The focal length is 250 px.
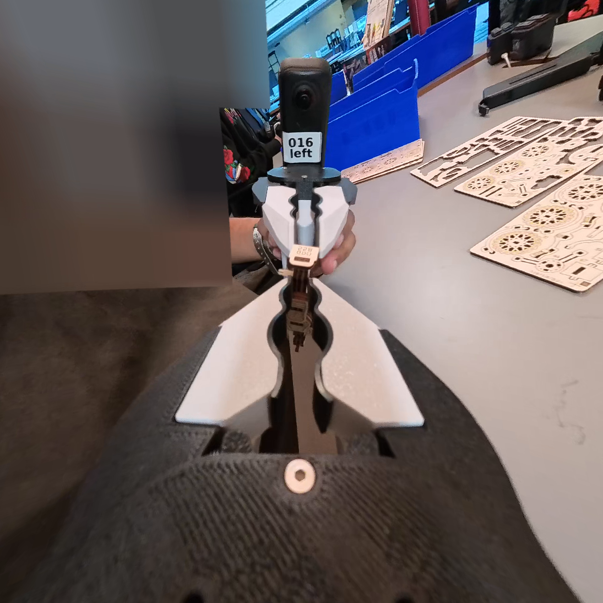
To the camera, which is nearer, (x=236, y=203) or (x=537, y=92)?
(x=537, y=92)

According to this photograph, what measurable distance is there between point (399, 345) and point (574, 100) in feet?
1.71

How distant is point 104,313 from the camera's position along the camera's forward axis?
17.4 centimetres

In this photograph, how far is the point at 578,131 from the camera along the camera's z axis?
0.979 ft

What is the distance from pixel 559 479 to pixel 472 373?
6.4cm

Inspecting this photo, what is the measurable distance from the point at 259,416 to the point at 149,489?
0.03 metres

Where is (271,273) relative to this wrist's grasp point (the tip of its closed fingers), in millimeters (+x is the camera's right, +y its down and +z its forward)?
(-46, -29, 236)

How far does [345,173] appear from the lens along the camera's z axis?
0.55m

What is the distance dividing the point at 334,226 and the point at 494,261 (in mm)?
166

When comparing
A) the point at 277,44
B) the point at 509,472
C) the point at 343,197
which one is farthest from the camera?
the point at 277,44

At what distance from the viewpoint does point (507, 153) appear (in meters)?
0.34

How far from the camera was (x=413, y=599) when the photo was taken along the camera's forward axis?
0.04 metres

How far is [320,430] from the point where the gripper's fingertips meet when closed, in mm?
126

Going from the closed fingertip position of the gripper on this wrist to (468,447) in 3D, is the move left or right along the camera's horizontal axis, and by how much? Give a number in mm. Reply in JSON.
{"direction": "right", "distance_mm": 39}

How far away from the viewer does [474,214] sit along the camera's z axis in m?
0.29

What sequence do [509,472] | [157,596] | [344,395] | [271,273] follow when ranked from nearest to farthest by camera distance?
[157,596] < [344,395] < [509,472] < [271,273]

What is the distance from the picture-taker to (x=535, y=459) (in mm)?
135

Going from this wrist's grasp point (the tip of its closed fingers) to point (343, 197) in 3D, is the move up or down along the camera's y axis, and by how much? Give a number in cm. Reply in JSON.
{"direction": "up", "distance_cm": 6.9}

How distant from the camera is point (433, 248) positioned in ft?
0.92

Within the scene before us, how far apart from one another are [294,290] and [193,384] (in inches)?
3.18

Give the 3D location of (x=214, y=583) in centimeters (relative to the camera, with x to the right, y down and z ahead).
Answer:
(-1.3, 4.2, 3.8)

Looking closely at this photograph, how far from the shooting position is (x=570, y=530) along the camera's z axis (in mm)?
115

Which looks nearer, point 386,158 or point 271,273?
point 271,273

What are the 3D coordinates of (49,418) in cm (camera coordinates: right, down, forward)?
(-12.6, 5.9, 12.7)

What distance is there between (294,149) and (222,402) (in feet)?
0.85

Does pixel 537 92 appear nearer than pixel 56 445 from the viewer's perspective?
No

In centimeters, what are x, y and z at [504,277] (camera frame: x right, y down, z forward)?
(17.4, -2.0, 21.7)
